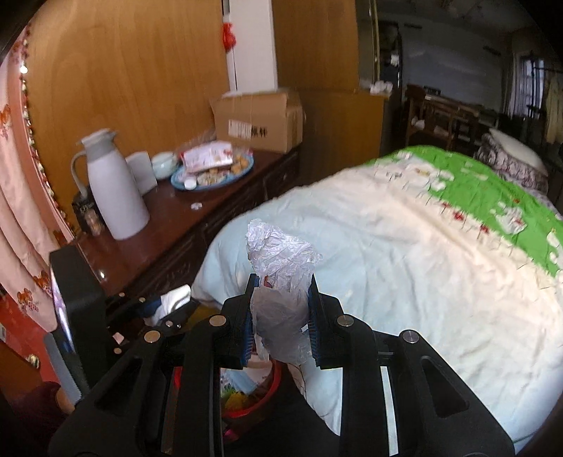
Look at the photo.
How far back from the lens is the bag seen at 280,281 (millimeters)? Leave out the unit.
109

Which is nearest the camera out of the point at 296,243 and the point at 419,191?
point at 296,243

From where this photo was taken, how far away is the point at 149,354 (millimeters)? Leave out the unit.
55

Could you estimate how far the point at 227,120 is from the camera (millimeters)? Leave out the unit.
919

Could you check which is nearer to the camera, the point at 356,275 or the point at 373,122?
point at 356,275

Need depth of the point at 330,225 from the camera. Report lengths in millimeters. Leave out the unit.
331

Any idea how far the point at 149,354 is from the point at 373,122 (millimeters)? Leave out the unit.
1057

